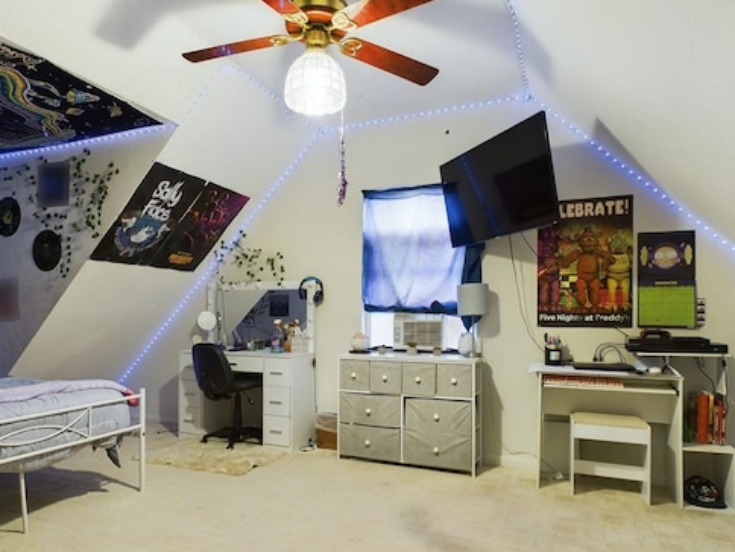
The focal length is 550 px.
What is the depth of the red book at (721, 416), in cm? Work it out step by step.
Edge pixels: (720, 393), (720, 445)
True size ≈ 30.9 cm
Size in pixels = 445 - 393 = 52 px
Distance = focal length · true size / size in pixels = 550 · 30.9 / 52 = 326.8 cm
